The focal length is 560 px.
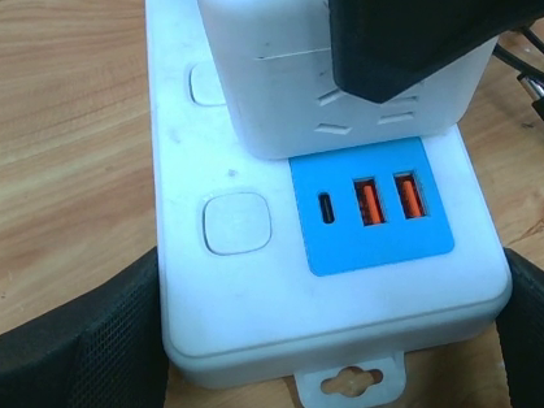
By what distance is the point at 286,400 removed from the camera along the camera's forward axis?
0.14 meters

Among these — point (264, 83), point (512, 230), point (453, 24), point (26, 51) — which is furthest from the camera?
point (26, 51)

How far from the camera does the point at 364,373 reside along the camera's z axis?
134 millimetres

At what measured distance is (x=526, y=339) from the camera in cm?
11.7

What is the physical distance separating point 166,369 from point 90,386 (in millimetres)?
37

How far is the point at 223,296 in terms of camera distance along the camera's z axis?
0.401 ft

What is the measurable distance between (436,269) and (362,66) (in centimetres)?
5.3

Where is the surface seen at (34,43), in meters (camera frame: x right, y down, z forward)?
(-0.080, -0.055, 0.201)

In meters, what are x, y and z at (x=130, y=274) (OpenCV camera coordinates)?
(-0.030, 0.015, 0.128)

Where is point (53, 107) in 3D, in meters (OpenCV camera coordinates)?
(-0.068, -0.031, 0.188)

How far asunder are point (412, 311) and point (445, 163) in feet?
0.12

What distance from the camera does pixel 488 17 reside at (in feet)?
0.27

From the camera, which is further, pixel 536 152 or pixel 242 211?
pixel 536 152

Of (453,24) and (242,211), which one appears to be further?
(242,211)

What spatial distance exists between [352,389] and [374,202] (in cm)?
4.5

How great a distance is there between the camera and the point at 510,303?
13.0 centimetres

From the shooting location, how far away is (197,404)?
142 mm

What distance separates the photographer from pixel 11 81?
0.636ft

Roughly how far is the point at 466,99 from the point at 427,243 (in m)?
0.03

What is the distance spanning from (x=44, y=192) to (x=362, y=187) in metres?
0.10

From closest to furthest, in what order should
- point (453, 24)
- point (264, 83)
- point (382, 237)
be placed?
point (453, 24) < point (264, 83) < point (382, 237)

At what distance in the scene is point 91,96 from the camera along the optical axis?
0.19m

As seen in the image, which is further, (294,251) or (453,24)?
(294,251)
